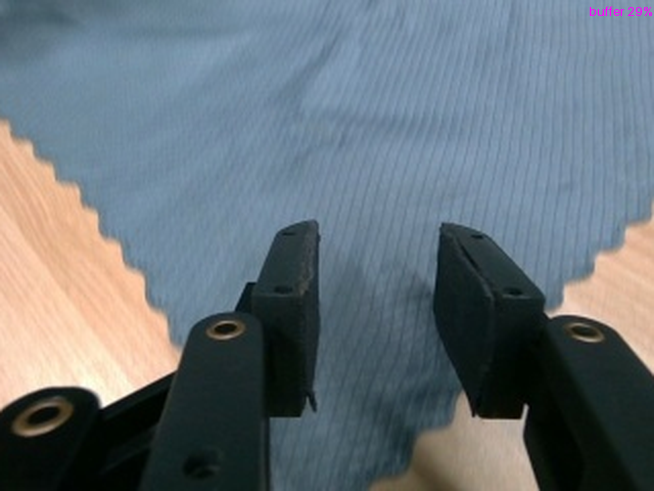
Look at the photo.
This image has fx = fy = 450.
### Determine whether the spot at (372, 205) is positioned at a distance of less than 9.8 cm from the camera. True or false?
False

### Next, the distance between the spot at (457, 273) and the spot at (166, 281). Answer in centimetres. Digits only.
7.6

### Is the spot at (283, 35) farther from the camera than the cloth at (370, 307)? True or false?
True

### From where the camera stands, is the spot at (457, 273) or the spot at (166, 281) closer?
spot at (457, 273)

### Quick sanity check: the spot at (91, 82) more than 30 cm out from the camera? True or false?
False

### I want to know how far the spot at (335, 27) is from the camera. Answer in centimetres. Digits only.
16.6

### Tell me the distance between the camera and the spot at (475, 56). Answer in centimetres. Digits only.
15.7

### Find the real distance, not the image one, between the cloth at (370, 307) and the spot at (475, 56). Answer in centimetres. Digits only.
10.4

